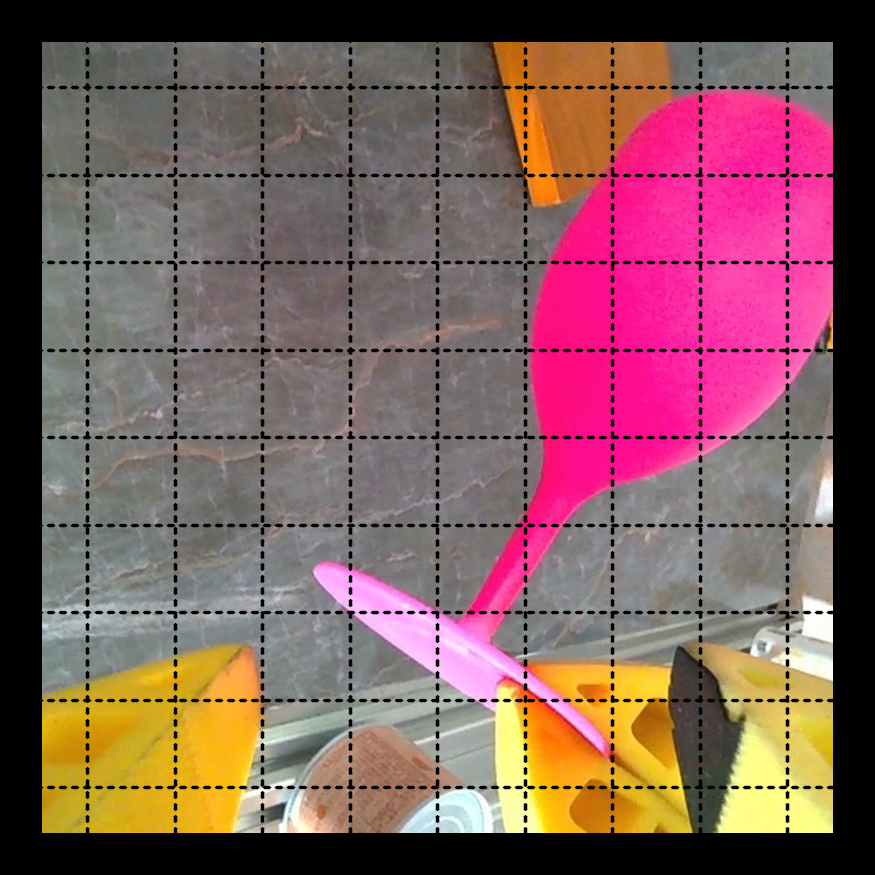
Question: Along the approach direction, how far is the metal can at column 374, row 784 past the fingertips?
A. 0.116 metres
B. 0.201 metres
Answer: A. 0.116 metres

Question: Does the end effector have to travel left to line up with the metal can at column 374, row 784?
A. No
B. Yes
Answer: B. Yes

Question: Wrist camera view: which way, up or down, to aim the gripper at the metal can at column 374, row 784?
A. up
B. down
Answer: B. down

